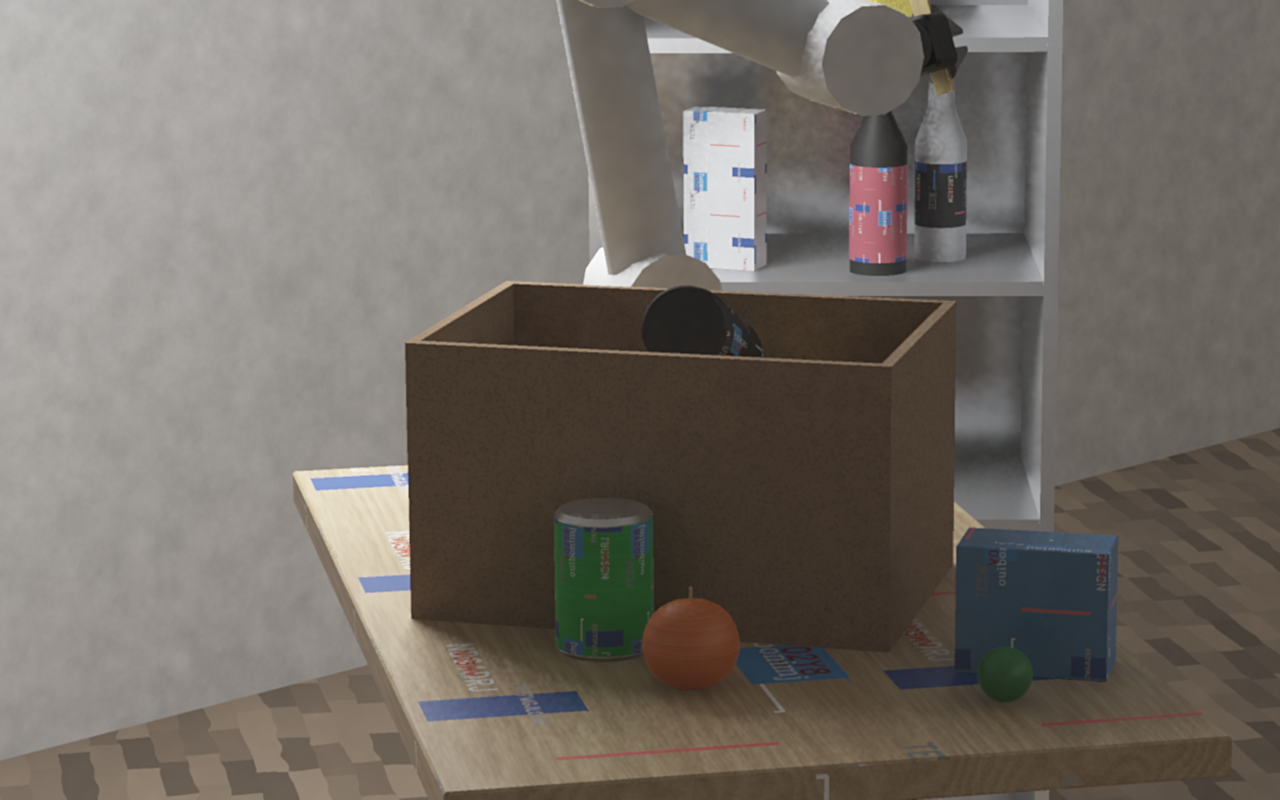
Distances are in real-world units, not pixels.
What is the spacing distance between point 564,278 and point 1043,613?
316.1 centimetres

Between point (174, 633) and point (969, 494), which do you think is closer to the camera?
point (969, 494)

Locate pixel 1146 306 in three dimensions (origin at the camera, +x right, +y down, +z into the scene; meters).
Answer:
(0.939, -0.173, 6.830)

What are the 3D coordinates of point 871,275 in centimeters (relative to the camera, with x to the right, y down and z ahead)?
(26.4, -14.2, 420.0)

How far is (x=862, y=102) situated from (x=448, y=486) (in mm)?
539

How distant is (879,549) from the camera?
2.759m

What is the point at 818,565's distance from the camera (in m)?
2.775

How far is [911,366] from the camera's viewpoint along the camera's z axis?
2801 mm

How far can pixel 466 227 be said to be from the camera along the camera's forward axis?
5.653 metres

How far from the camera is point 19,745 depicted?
522.7cm

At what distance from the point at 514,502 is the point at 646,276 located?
436 millimetres

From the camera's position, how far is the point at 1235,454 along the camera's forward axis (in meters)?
6.960

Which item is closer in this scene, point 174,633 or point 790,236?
point 790,236

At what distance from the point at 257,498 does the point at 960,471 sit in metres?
1.388

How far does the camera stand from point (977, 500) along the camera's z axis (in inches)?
169.54

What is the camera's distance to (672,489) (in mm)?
2793

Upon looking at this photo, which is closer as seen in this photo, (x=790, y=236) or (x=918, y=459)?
(x=918, y=459)
